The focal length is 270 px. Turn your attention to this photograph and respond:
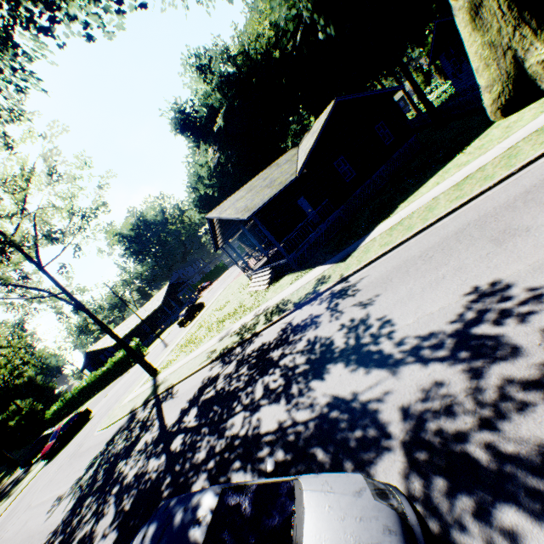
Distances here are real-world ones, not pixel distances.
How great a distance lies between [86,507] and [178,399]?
4.70 m

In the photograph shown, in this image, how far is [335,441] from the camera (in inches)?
192

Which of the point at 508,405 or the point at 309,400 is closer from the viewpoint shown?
the point at 508,405

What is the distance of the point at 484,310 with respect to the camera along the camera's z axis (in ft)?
16.1

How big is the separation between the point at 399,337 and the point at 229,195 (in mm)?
34377

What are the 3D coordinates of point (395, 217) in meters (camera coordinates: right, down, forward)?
(5.46, -2.42, 12.01)

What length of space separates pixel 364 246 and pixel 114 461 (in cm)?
1472

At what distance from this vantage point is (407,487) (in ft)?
11.6

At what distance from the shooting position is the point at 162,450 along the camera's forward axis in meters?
9.62

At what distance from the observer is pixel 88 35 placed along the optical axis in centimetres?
1415

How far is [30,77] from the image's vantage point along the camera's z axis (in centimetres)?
1608

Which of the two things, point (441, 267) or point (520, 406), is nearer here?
point (520, 406)

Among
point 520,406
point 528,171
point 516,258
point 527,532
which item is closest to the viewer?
point 527,532

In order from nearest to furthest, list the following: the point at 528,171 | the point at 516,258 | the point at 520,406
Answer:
the point at 520,406 → the point at 516,258 → the point at 528,171

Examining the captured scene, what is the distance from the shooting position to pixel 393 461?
154 inches

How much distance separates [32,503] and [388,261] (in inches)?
959

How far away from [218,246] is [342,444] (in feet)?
73.3

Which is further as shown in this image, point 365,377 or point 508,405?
point 365,377

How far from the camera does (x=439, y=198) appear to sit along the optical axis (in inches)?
404

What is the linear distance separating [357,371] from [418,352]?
4.45 ft

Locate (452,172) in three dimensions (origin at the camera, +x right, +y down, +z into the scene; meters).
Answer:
(7.88, -4.36, 11.87)

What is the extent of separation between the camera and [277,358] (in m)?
9.17

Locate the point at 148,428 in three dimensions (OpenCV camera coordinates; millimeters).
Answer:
(-5748, 7288, 12641)
